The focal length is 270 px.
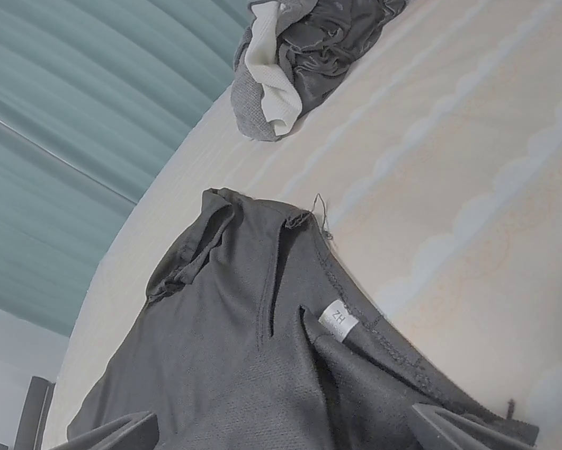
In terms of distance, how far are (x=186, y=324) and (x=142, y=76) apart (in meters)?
1.57

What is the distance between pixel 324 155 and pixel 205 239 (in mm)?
139

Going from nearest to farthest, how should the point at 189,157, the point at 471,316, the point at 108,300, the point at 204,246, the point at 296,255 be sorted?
1. the point at 471,316
2. the point at 296,255
3. the point at 204,246
4. the point at 108,300
5. the point at 189,157

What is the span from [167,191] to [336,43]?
1.969ft

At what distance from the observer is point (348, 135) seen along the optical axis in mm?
231

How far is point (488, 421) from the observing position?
0.06m

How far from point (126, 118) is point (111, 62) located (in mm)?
322

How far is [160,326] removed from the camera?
28.4 cm

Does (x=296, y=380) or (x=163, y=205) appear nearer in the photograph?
(x=296, y=380)

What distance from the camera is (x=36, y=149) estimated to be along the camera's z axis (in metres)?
1.32

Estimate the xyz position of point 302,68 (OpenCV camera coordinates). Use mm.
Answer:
(25, -178, 299)

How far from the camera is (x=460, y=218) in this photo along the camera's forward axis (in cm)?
11.9

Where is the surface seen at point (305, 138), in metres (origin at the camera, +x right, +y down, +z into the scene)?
(0.026, -0.091, 0.287)

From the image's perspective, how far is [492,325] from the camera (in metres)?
0.08

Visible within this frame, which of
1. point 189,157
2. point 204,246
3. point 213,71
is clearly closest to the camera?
point 204,246

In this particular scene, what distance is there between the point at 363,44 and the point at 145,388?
0.47 m

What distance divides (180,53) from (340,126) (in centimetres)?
148.8

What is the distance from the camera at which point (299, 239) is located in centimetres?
19.4

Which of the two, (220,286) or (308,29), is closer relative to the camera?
(220,286)

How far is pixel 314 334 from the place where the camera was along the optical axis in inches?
5.01

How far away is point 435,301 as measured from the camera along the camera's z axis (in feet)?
0.35

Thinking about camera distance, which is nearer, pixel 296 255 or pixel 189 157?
pixel 296 255

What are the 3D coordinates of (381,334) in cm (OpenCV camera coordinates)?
(4.5, 4.7, 11.2)
